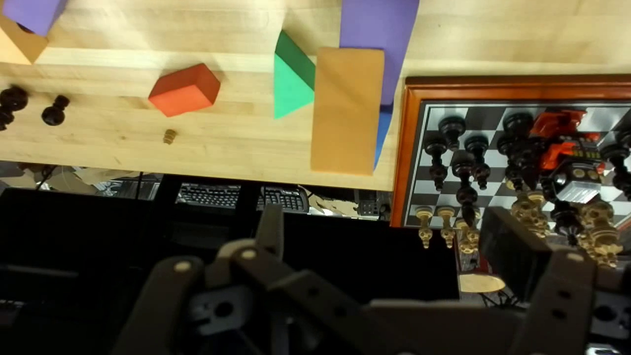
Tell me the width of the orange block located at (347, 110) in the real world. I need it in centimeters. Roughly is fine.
Approximately 4 centimeters.
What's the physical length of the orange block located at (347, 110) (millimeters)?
around 71 millimeters
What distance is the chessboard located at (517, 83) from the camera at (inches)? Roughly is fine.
That's 15 inches.
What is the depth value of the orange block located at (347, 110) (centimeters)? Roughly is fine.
I'd estimate 21 centimeters.
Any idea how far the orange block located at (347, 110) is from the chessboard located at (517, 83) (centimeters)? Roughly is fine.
It's about 26 centimeters.
